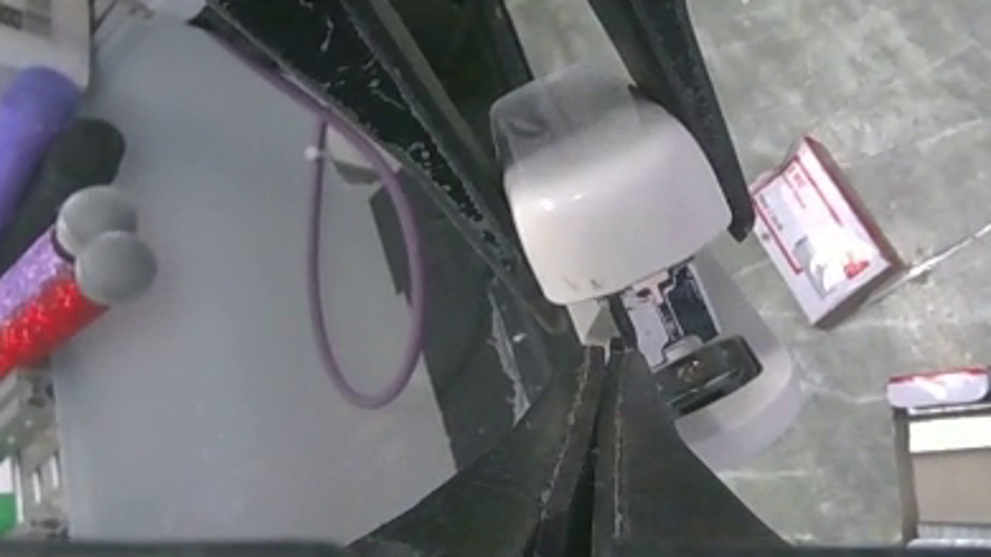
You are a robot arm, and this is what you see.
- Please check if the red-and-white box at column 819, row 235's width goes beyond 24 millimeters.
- Yes
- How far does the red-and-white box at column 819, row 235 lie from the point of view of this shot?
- 0.393 meters
